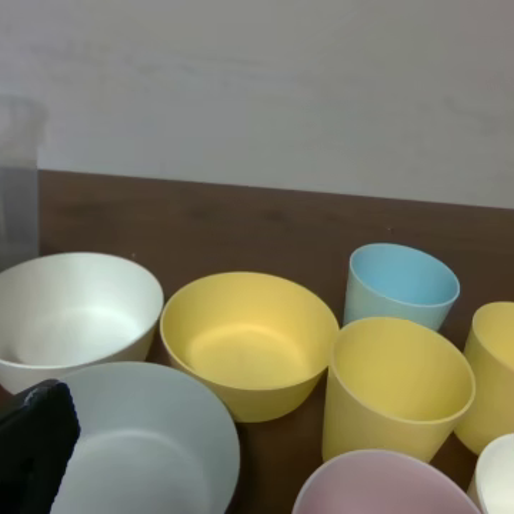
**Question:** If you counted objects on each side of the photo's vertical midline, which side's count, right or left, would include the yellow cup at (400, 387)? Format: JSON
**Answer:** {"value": "right"}

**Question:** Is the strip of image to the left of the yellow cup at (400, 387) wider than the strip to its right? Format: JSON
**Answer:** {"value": "yes"}

